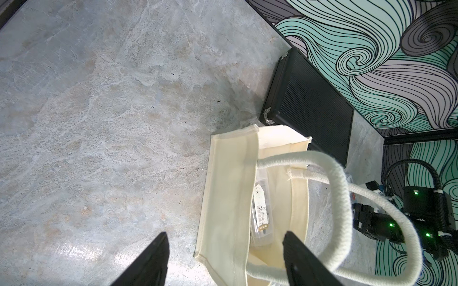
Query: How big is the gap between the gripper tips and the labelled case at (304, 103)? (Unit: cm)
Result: 42.1 cm
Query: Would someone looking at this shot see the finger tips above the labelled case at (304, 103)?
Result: no
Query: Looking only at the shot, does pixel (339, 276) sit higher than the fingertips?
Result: no
